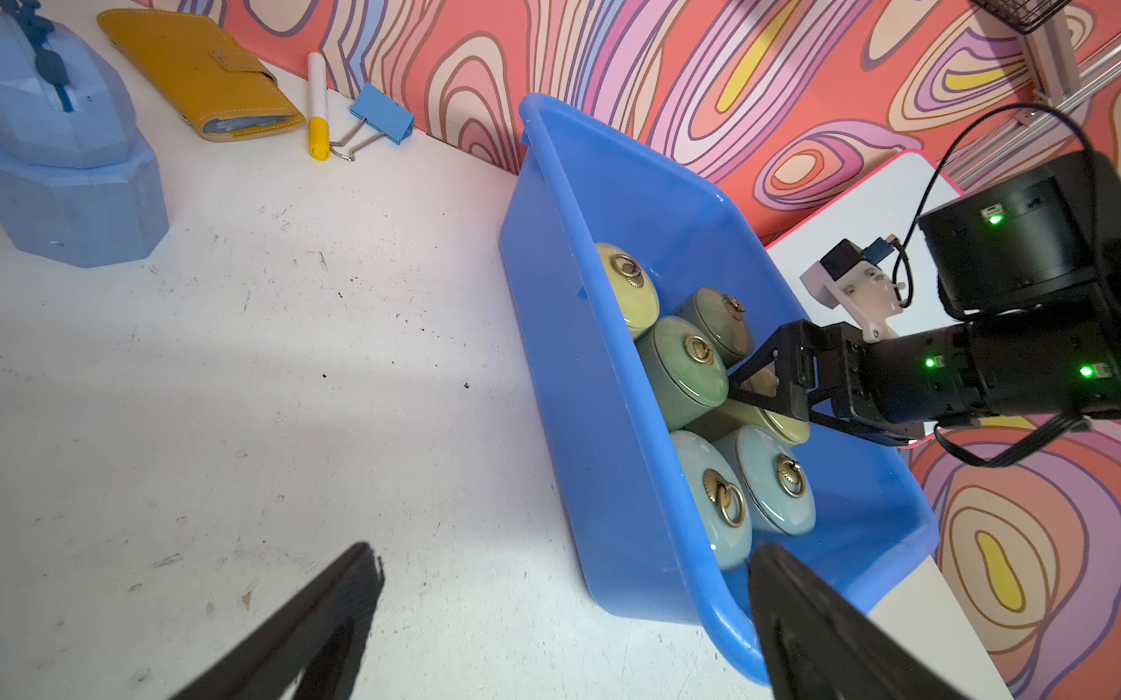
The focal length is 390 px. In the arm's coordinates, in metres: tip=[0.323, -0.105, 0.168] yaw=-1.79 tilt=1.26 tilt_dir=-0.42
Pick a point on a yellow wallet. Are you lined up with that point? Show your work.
Yellow wallet: pixel (212, 79)
Where the gripper would land if lowered vertically: (397, 644)
Error right in the image ≈ -0.228 m
Error up in the image ≈ 0.304 m
Image right, in the arm's axes = (cos(yaw), sin(yaw)) = (cos(-1.79), sin(-1.79)) = (-0.217, -0.976)
Image up, in the arm's axes = (-sin(yaw), cos(yaw)) = (0.976, -0.217)
Move = error right × image right + error up × image up = -0.228 × (-0.217, -0.976) + 0.304 × (0.976, -0.217) = (0.346, 0.157) m
Target = tip + move = (0.323, -0.105) + (0.346, 0.157) = (0.669, 0.052) m
Distance to move = √(0.346² + 0.157²) = 0.380 m
Lined up (within 0.02 m)? 0.380 ≥ 0.02, so no
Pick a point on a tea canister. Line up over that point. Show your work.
Tea canister: pixel (679, 358)
Where the gripper would land if lowered vertically: (397, 644)
Error right in the image ≈ 0.140 m
Error up in the image ≈ 0.165 m
Image right, in the arm's axes = (cos(yaw), sin(yaw)) = (cos(-1.79), sin(-1.79)) = (-0.217, -0.976)
Image up, in the arm's axes = (-sin(yaw), cos(yaw)) = (0.976, -0.217)
Move = error right × image right + error up × image up = 0.140 × (-0.217, -0.976) + 0.165 × (0.976, -0.217) = (0.131, -0.172) m
Target = tip + move = (0.323, -0.105) + (0.131, -0.172) = (0.454, -0.277) m
Distance to move = √(0.131² + (-0.172)²) = 0.216 m
Lined up already (within 0.02 m)? 0.216 ≥ 0.02, so no
